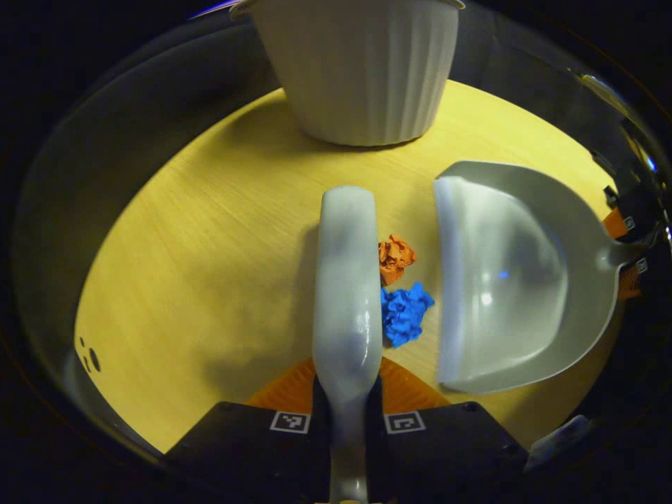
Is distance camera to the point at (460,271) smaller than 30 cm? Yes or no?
Yes
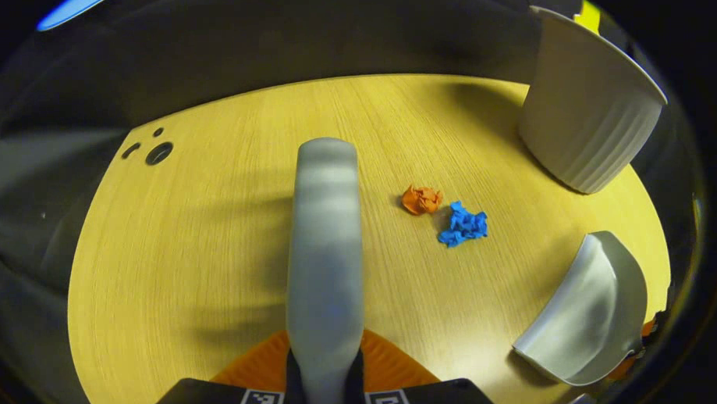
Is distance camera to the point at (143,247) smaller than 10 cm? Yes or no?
No
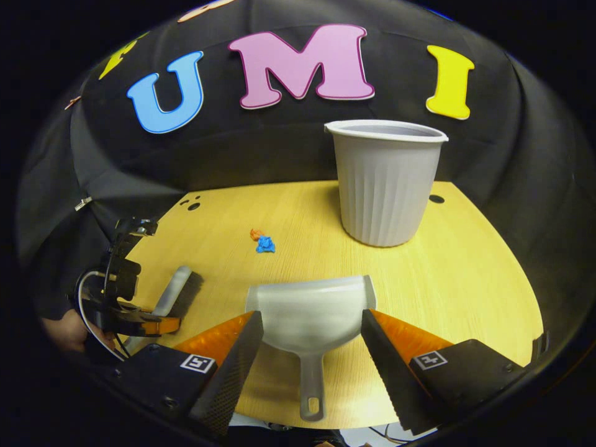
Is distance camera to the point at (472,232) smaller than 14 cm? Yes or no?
No
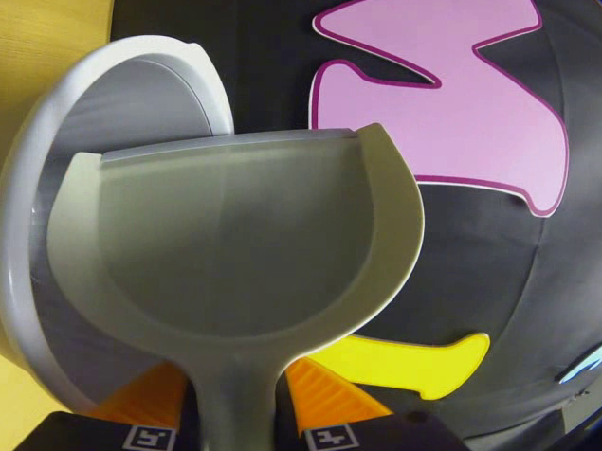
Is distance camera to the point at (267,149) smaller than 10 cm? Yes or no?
No
